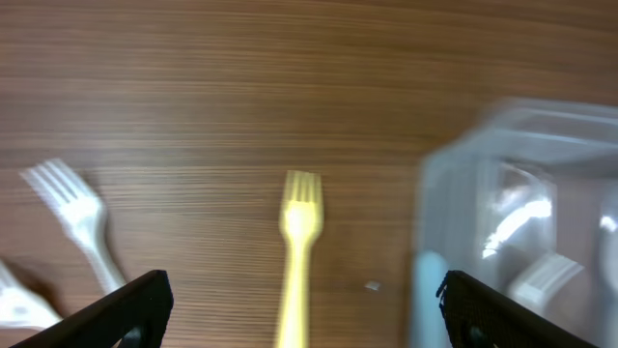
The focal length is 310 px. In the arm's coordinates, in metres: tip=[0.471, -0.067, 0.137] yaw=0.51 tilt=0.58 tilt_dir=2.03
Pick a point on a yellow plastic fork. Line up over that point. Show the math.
Yellow plastic fork: pixel (301, 204)
Spot straight below the gripper: (300, 241)
Error right in the image ≈ 0.001 m
Error up in the image ≈ 0.028 m
Image right, in the arm's axes = (cos(yaw), sin(yaw)) = (cos(0.51), sin(0.51)) = (0.873, 0.488)
Image up, in the arm's axes = (-sin(yaw), cos(yaw)) = (-0.488, 0.873)
Move = error right * image right + error up * image up = 0.001 * (0.873, 0.488) + 0.028 * (-0.488, 0.873) = (-0.013, 0.025) m
Target = tip + move = (0.471, -0.067) + (-0.013, 0.025) = (0.458, -0.042) m
Length of the move = sqrt((-0.013)^2 + 0.025^2) = 0.028 m
Already lined up (within 0.02 m)? 0.028 >= 0.02, so no
